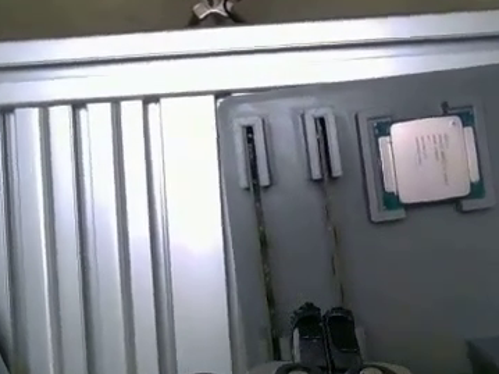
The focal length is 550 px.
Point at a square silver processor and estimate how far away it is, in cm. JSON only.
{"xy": [430, 152], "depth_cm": 27.8}
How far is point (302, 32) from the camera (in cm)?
30.0
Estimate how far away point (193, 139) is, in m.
0.298
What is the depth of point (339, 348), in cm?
12.7
